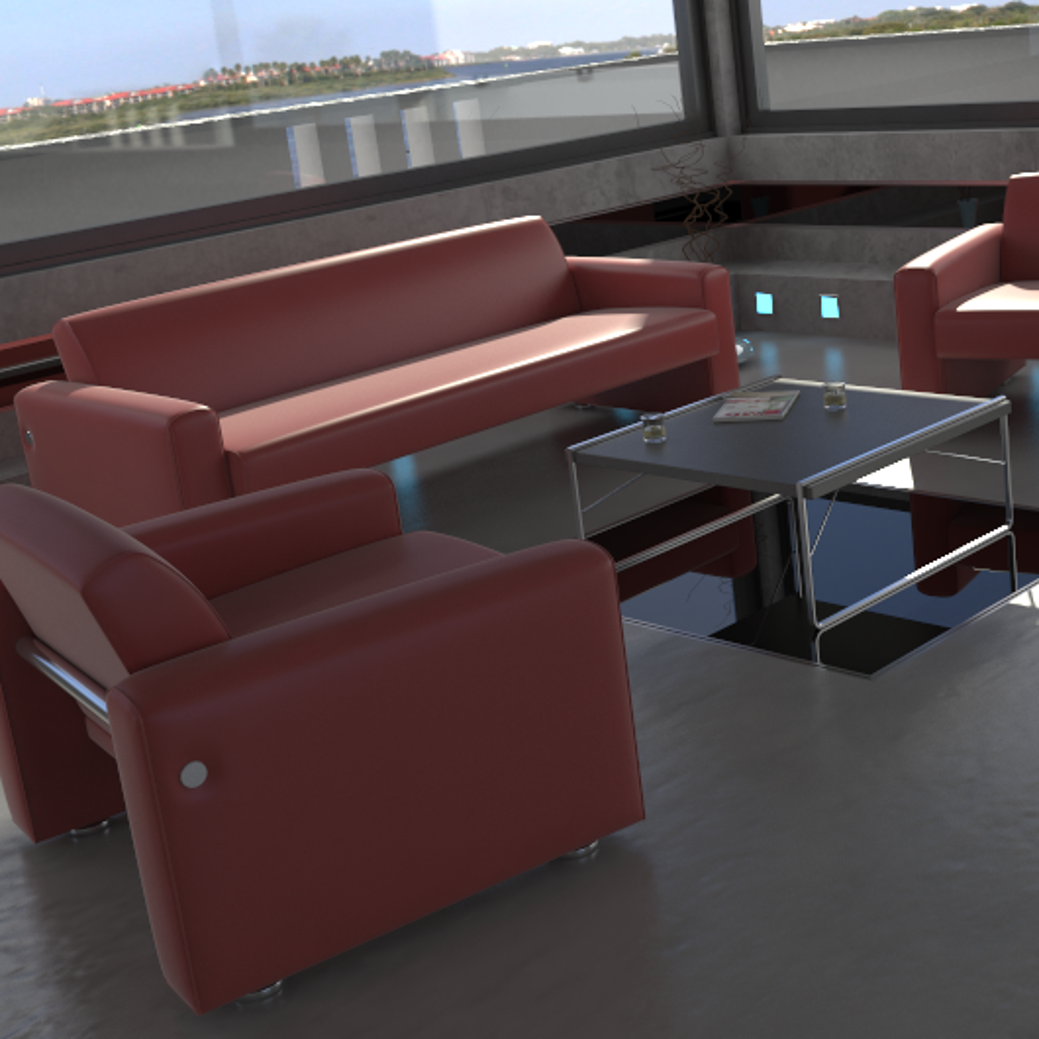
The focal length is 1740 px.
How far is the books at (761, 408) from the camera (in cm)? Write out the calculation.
Endpoints: (713, 419), (798, 393)
True size ≈ 29.3 cm
Size in the image = √((798 − 713)² + (419 − 393)²) = 89 px
Depth = focal length × true size ÷ size in the image = 1740 × 29.3 ÷ 89 = 572.8 cm
